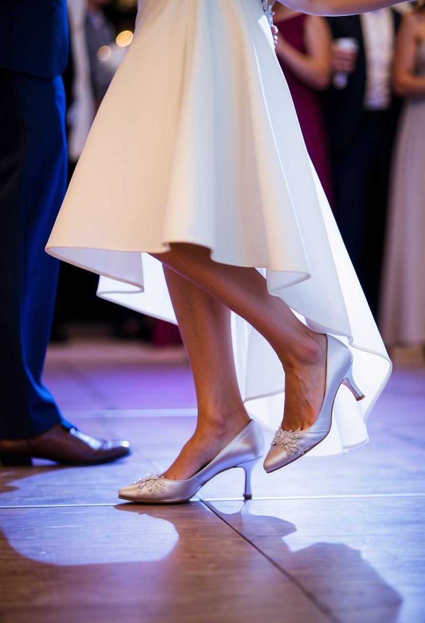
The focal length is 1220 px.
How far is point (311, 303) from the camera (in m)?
1.850
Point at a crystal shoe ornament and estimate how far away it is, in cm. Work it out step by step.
Position in the image: (289, 441)
Edges: (274, 433), (308, 449)
Apparent size = √((308 - 274)² + (449 - 433)²) = 38 px
True size ≈ 5.5 cm
Distance = focal length · true size / apparent size = 1220 · 5.5 / 38 = 176.6 cm
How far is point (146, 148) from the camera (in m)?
1.819
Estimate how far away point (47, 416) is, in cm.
219.0
